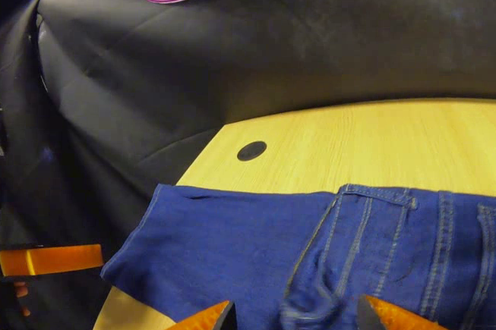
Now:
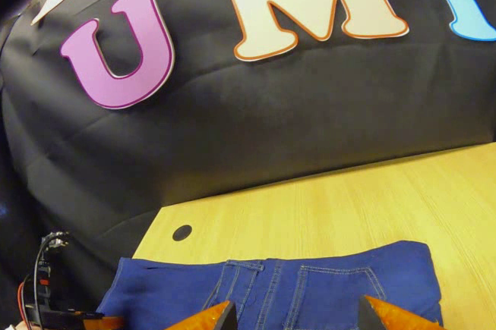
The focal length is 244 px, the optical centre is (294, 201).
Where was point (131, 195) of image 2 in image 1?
[186, 107]
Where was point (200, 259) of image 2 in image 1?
[280, 185]
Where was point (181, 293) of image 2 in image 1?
[248, 239]
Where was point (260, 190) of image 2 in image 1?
[368, 108]
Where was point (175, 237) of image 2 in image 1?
[240, 156]
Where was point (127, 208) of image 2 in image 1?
[179, 125]
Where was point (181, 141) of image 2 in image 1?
[268, 31]
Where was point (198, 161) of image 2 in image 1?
[288, 60]
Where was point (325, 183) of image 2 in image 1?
[456, 109]
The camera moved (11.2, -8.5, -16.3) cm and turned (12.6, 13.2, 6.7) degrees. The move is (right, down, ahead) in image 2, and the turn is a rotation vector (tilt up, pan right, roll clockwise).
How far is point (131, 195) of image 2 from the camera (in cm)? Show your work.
Match in image 1: (186, 107)
Lens distortion: too large to triangulate
Depth by eye ≈ 62.4 cm
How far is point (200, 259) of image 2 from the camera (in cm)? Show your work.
Match in image 1: (280, 185)
Lens distortion: too large to triangulate
Depth by eye ≈ 50.1 cm
